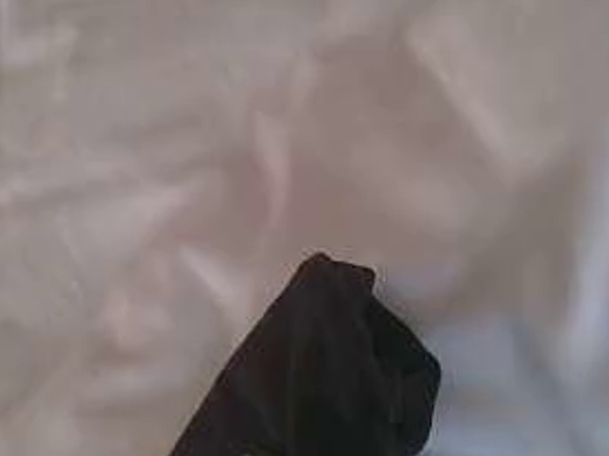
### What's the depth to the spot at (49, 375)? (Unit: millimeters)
approximately 434 mm

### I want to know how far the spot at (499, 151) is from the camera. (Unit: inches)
approximately 11.2 in

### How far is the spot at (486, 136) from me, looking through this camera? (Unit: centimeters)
approximately 29.3 cm

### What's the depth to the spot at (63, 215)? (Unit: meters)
approximately 0.523 m

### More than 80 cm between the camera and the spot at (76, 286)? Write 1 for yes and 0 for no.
0

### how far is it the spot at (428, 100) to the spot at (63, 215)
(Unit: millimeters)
approximately 277 mm

